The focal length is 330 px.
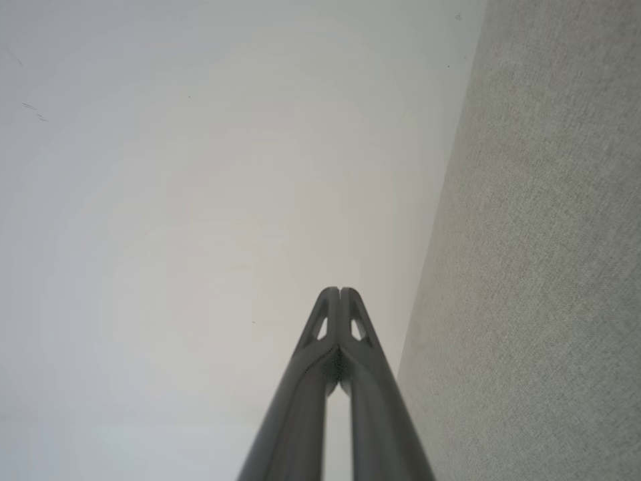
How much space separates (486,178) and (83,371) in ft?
3.065

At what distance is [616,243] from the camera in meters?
0.131

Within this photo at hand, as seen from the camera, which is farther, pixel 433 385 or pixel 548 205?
pixel 433 385

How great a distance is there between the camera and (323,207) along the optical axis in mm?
617

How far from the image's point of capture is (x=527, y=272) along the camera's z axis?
190 millimetres

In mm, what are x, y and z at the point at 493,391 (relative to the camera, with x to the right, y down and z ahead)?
(123, 107, 226)

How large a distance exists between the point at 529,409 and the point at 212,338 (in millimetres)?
689

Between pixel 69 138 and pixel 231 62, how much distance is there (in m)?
0.315

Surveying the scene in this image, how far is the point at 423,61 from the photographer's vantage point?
505 millimetres

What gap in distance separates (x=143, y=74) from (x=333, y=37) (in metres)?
0.306

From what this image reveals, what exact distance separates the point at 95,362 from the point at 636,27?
38.89 inches

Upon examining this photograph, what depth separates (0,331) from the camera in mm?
707

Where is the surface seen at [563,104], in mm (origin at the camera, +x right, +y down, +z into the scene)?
(127, -71, 162)

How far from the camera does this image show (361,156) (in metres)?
0.588

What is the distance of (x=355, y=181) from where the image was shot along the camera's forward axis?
599 millimetres

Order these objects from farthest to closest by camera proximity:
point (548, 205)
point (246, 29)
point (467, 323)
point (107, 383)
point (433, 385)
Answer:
point (107, 383), point (246, 29), point (433, 385), point (467, 323), point (548, 205)

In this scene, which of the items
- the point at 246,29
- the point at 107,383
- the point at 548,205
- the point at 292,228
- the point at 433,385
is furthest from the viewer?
the point at 107,383

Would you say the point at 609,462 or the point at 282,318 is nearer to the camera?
the point at 609,462

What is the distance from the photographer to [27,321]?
0.704 metres

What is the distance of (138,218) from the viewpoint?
0.638 meters

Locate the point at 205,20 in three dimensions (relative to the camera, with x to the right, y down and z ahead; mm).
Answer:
(-170, -327, 488)

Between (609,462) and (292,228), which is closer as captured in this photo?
(609,462)

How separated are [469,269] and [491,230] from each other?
45mm
